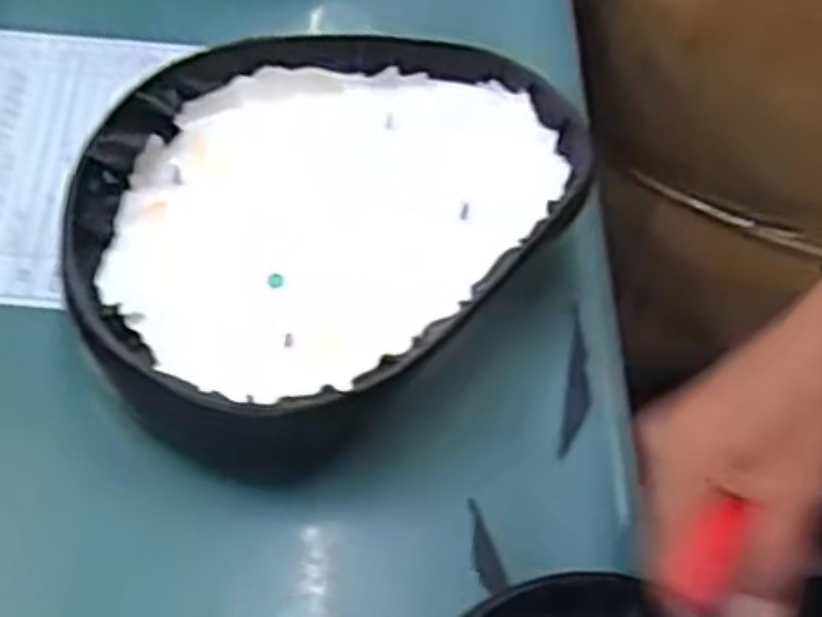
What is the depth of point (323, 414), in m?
0.532
